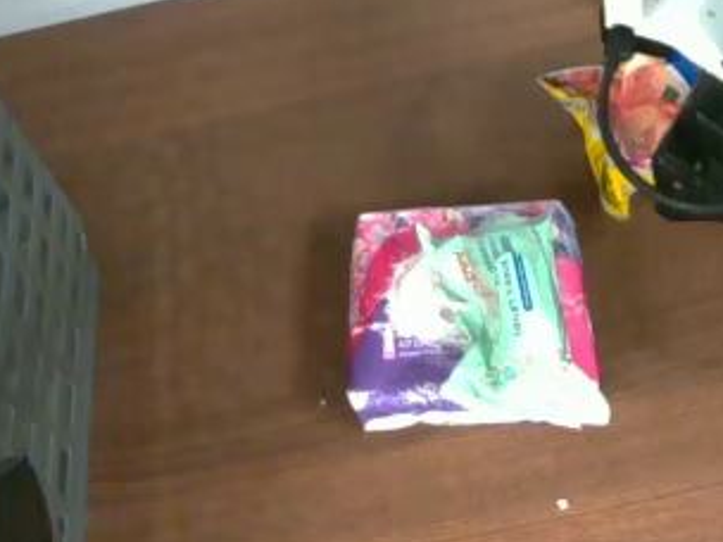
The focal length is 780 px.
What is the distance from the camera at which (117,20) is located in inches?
26.56

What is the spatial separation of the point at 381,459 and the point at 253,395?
0.091 metres

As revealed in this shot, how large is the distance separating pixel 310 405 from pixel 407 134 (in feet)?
0.681

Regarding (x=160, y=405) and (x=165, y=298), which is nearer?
(x=160, y=405)

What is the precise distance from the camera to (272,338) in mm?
503

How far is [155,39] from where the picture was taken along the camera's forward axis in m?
0.655

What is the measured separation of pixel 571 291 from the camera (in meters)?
0.419

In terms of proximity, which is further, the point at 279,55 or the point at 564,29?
the point at 279,55

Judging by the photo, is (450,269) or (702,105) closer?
(702,105)

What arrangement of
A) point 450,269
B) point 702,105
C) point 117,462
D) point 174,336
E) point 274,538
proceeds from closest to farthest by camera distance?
point 702,105 → point 450,269 → point 274,538 → point 117,462 → point 174,336

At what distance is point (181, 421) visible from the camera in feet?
1.604

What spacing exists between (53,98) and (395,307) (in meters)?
0.380

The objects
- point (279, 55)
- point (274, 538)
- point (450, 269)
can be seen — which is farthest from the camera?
point (279, 55)

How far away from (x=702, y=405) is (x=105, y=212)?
424 mm

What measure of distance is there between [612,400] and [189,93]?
1.300 ft

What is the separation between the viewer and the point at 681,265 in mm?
468

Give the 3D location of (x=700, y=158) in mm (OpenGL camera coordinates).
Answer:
(168, 56, -366)

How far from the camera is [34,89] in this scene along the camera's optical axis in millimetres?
653

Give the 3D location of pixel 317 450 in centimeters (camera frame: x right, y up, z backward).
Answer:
(-2.4, -10.4, -46.3)

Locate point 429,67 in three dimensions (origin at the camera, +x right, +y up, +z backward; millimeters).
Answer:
(53, 156, -583)

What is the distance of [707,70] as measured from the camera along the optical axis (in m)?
0.354

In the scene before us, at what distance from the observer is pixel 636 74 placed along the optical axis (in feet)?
1.267

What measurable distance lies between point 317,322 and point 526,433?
5.88 inches
